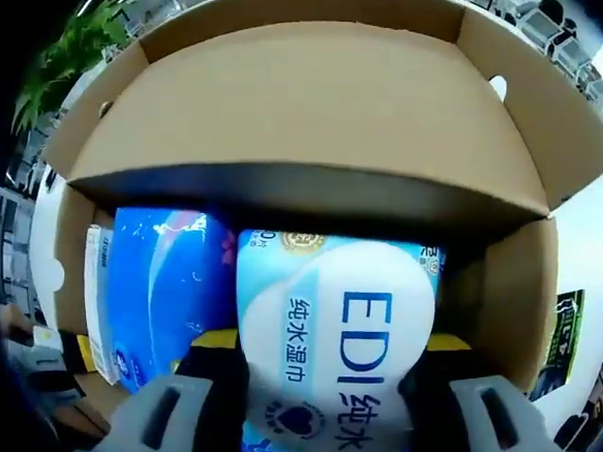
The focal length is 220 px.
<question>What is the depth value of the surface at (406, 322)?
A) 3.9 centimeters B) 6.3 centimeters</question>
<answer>B</answer>
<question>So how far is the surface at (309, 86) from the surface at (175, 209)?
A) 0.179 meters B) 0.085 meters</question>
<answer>B</answer>
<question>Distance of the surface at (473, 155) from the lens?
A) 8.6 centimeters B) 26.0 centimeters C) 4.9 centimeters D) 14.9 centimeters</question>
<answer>C</answer>
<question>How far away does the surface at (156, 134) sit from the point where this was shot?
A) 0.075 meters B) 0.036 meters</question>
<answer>A</answer>
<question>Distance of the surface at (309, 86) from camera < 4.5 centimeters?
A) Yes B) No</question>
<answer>B</answer>
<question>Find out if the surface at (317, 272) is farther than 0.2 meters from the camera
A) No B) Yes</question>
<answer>A</answer>
